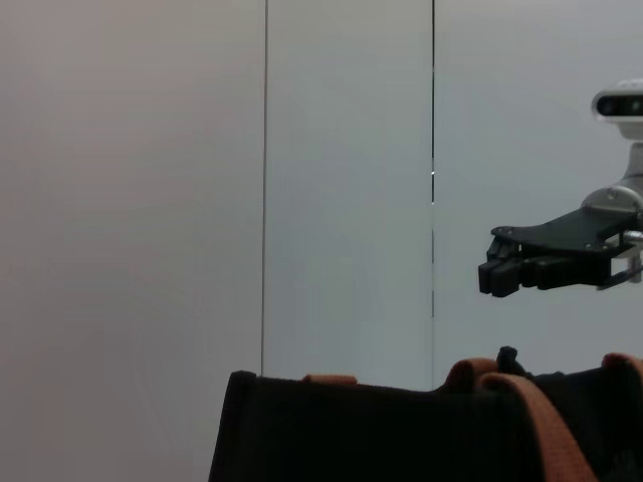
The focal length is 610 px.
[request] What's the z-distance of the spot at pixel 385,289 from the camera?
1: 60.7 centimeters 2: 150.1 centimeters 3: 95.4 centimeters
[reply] 3
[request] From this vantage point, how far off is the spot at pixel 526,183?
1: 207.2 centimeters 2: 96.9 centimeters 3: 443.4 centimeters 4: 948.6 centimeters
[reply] 2
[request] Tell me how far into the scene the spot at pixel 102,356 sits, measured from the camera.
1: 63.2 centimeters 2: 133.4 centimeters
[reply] 1
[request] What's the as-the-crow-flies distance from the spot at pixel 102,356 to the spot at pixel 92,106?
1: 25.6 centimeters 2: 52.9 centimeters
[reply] 1
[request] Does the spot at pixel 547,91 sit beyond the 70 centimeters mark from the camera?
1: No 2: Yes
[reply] 2
